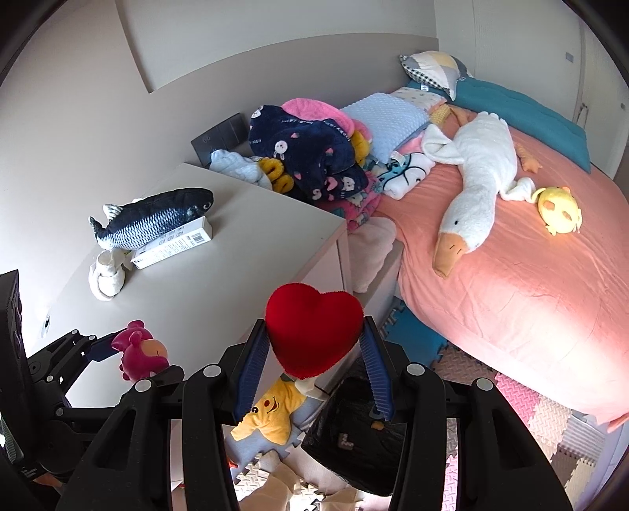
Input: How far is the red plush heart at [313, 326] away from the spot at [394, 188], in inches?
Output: 25.1
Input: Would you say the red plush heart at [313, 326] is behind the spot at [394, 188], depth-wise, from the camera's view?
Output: Nope
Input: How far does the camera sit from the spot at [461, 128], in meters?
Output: 0.699
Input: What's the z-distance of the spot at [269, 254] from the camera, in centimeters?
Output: 28.4
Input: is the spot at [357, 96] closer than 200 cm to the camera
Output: Yep
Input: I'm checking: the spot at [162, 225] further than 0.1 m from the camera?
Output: Yep
